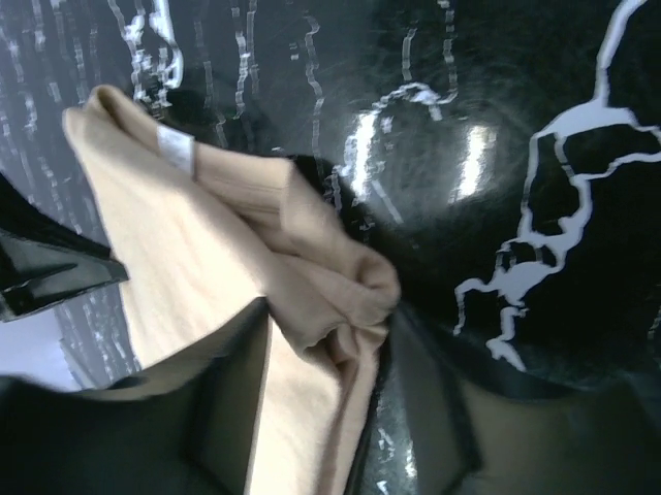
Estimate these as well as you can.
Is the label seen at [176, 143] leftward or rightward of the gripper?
left
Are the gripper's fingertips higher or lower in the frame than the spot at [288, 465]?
higher
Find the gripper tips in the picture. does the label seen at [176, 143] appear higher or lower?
higher
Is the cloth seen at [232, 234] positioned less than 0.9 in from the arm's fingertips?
nope
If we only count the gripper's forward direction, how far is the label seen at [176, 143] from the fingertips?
96 mm
